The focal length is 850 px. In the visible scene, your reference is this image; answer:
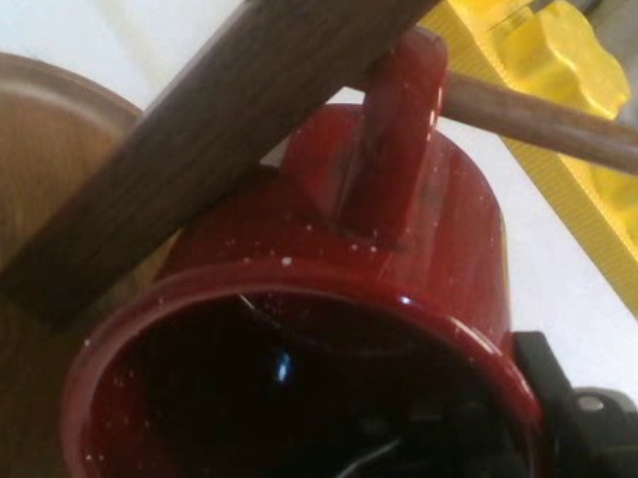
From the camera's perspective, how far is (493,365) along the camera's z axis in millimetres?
139

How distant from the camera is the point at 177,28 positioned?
0.357m

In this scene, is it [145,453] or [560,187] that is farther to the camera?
[560,187]

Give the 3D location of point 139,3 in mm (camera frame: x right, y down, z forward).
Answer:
(-72, -95, 350)

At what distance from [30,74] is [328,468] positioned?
20.0cm

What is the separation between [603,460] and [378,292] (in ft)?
0.135

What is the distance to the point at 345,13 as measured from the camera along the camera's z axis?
15.3 centimetres

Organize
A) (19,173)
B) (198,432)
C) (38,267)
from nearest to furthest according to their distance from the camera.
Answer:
(198,432), (38,267), (19,173)

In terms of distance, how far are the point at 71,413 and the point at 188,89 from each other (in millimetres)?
67

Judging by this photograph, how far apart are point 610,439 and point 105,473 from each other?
3.84 inches

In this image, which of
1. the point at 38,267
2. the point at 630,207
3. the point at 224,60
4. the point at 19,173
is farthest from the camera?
the point at 630,207

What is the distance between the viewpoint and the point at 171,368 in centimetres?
20.0

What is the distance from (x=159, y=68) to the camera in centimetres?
33.9

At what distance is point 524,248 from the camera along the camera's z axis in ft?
1.501

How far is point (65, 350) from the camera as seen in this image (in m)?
0.246

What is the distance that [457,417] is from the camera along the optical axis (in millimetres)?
138

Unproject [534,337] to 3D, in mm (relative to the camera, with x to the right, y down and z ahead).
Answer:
(42, 19, 165)

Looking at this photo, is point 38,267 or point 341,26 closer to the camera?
point 341,26

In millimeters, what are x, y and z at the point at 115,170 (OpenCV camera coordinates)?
(-47, -16, 198)

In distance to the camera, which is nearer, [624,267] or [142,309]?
[142,309]

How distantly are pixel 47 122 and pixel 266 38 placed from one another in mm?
142

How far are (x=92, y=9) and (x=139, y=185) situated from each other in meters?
0.160

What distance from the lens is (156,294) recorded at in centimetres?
14.1
